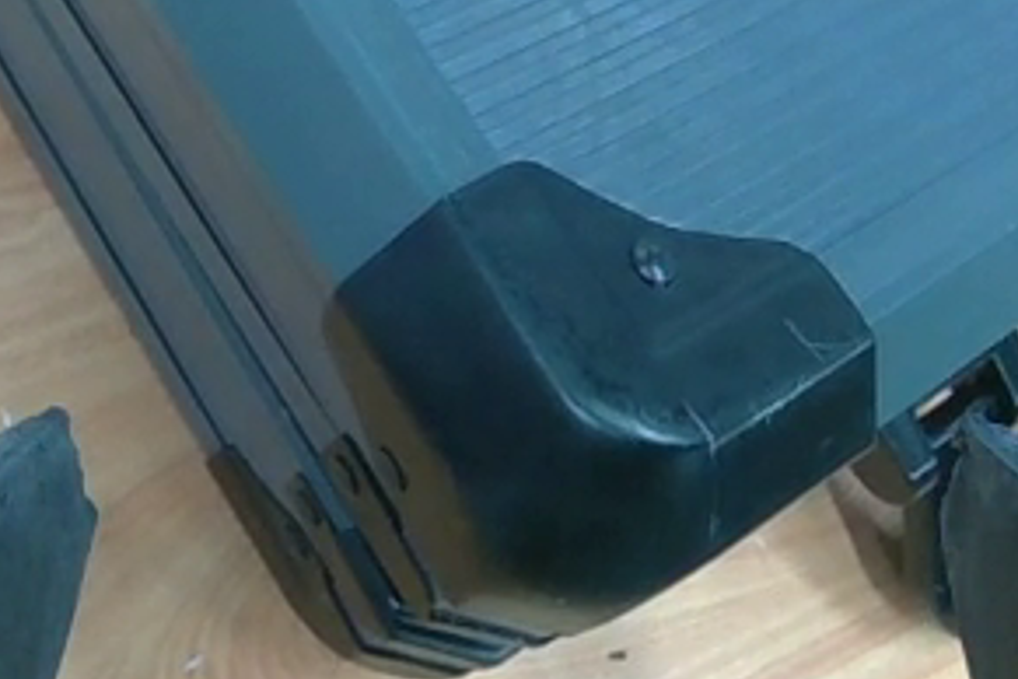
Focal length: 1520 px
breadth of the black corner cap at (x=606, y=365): 2 in
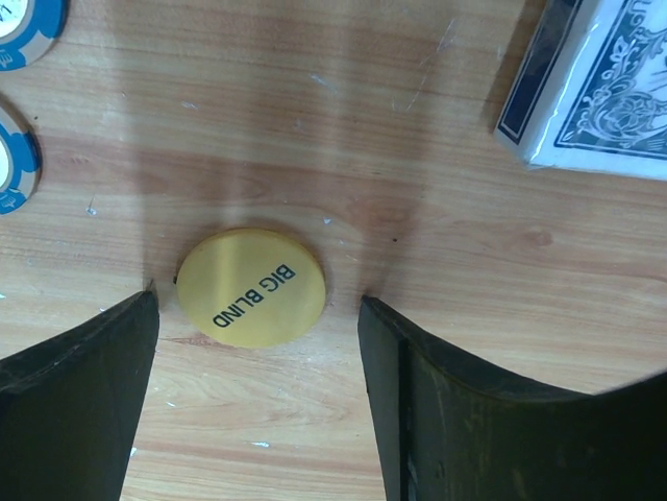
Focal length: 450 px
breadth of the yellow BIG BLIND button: 2 in
